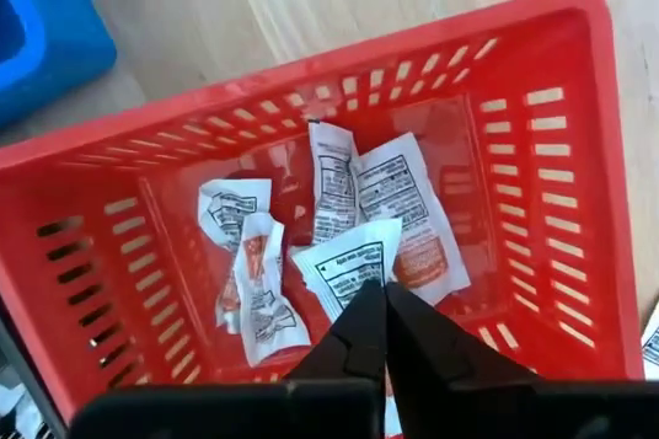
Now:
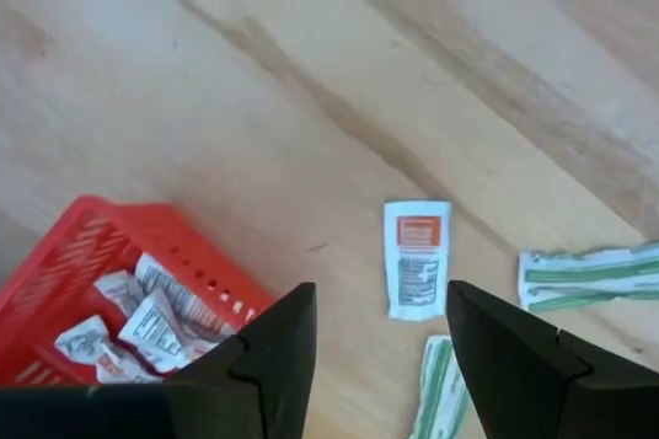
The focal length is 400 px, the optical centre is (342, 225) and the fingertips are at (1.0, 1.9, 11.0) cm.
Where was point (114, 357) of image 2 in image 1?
[271, 248]
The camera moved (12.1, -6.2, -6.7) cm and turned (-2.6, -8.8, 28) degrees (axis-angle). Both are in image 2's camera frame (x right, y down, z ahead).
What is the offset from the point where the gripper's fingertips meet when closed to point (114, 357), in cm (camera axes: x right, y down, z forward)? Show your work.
In image 1: (271, 248)
Lens distortion: small
Corrected for the turn = (271, 248) rotated by (2.6, 8.8, -28) degrees = (345, 246)
Shift in x = 345 - 114 = 231 px
Pixels from centre = 345 - 342 = 3 px
Depth = (focal length * move right - pixels from centre * move ahead) / shift = (400 * 12.1 - 3 * (-6.7)) / 231 = (4840 - (-20.1)) / 231 = 4860.1 / 231 = 21.0 cm
Right of the camera = (x - centre x) * depth / focal length = (114 - 342) * 21.0 / 400 = -12.0 cm
Down from the camera = (y - centre y) * depth / focal length = (357 - 225) * 21.0 / 400 = 6.9 cm
Offset = (right, down, depth) - fingertips = (-12.0, 6.9, 21.0) - (1.0, 1.9, 11.0) = (-13.0, 5.0, 10.0) cm
Between the fingers? no
